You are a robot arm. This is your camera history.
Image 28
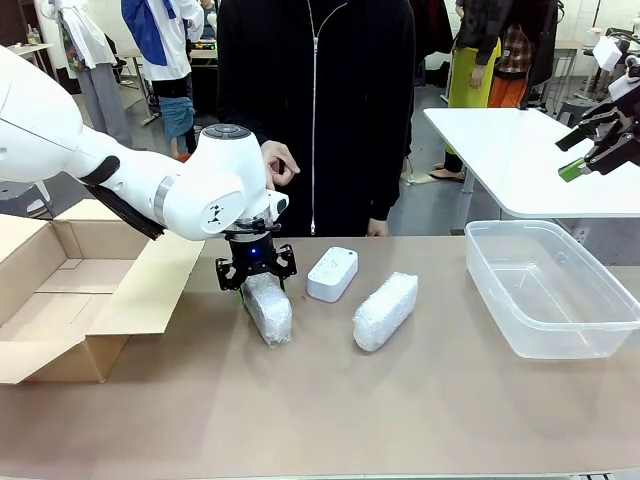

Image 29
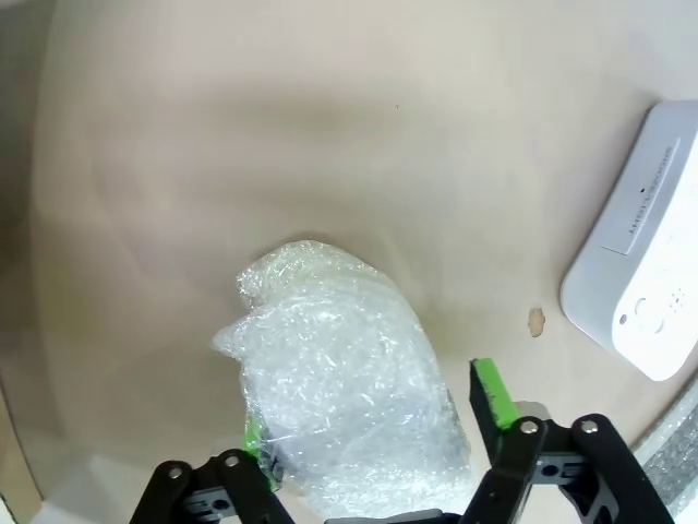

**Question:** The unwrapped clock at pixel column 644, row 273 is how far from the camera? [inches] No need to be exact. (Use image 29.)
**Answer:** About 5 in from the camera.

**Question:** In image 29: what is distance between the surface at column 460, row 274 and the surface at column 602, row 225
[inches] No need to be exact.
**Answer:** Roughly 3 in in a straight line.

